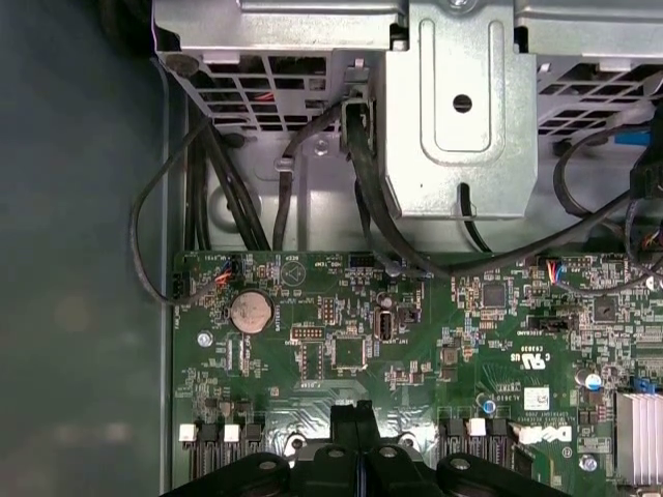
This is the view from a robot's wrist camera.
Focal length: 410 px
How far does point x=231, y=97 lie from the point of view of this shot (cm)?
16.9
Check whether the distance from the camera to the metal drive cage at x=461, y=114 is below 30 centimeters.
Yes.
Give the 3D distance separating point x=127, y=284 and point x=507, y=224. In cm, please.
19.0
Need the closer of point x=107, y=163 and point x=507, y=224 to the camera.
point x=107, y=163
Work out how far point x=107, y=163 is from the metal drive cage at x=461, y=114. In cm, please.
12.4
